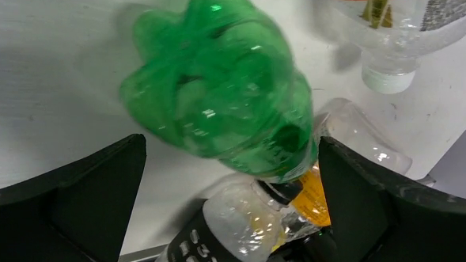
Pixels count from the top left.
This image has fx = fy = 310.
Seen from the wrist camera, the orange label @ column 309, row 203 is offset from the fingertips by 5.6 cm to the right.
The lateral move that lines the hand up with the green bottle @ column 220, row 89 is 0.1 cm to the left.
